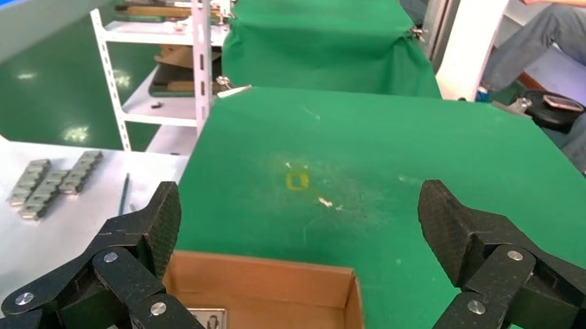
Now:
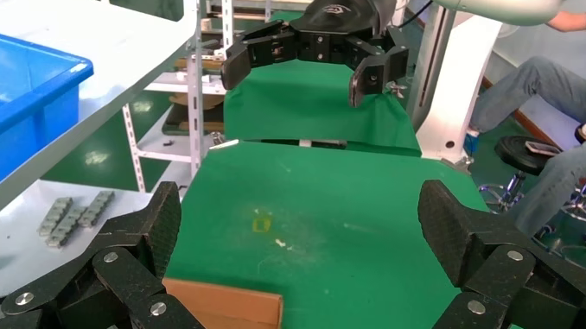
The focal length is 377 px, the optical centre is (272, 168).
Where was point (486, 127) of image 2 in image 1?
[499, 84]
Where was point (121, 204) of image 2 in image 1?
[111, 166]
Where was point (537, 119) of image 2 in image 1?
[540, 77]
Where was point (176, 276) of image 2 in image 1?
[202, 249]
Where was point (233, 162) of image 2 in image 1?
[249, 110]
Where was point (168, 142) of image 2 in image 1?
[156, 104]
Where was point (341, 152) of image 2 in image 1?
[377, 96]
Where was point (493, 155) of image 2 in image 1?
hidden
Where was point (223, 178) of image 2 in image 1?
[240, 127]
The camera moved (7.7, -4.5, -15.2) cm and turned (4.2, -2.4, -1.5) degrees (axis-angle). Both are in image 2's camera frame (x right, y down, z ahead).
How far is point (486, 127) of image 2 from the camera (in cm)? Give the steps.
In image 1: (499, 84)
Lens distortion: small
Corrected for the turn = (499, 84) rotated by (-4.2, 2.4, 1.5) degrees = (520, 117)
Disparity in x = 520 - 486 = 34 px
Pixels from centre = 520 - 272 = 248 px
Depth = (focal length * move right - pixels from centre * move ahead) / disparity = (377 * 7.7 - 248 * (-15.2)) / 34 = (2902.9 - (-3769.6)) / 34 = 6672.5 / 34 = 196.2 cm
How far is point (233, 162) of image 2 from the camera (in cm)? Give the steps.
In image 1: (249, 110)
Lens distortion: small
Corrected for the turn = (249, 110) rotated by (-4.2, 2.4, 1.5) degrees = (266, 138)
Disparity in x = 266 - 233 = 33 px
Pixels from centre = 266 - 272 = -6 px
Depth = (focal length * move right - pixels from centre * move ahead) / disparity = (377 * 7.7 - (-6) * (-15.2)) / 33 = (2902.9 - 91.2) / 33 = 2811.7 / 33 = 85.2 cm
